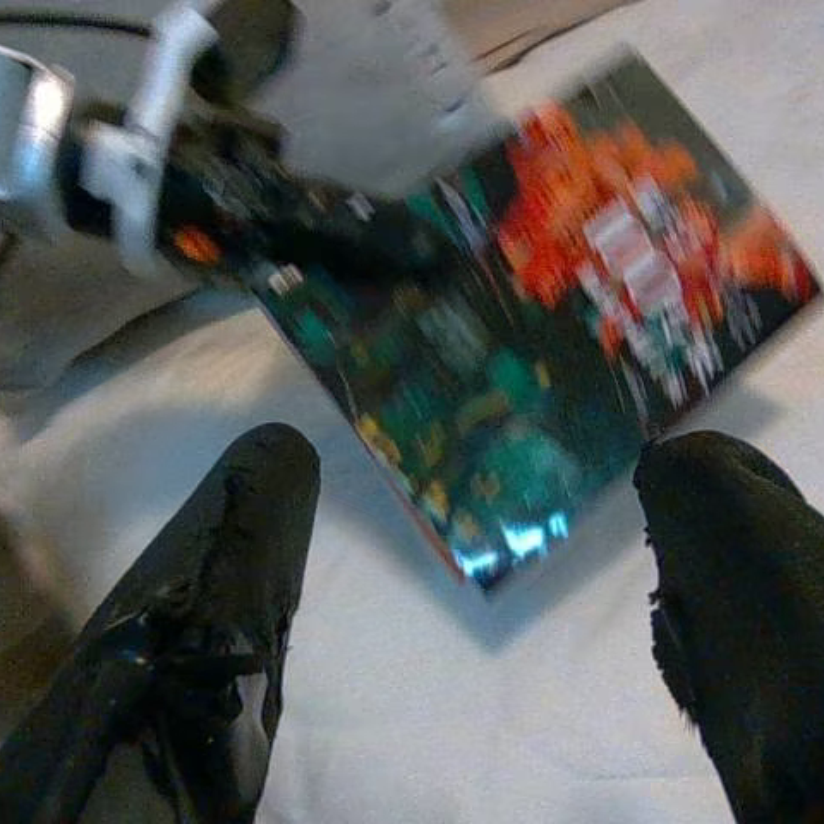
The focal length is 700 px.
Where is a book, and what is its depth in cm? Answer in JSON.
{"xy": [627, 270], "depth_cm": 29.6}
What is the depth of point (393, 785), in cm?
27.6
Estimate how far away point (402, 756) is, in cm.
27.8
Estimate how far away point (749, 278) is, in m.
0.302
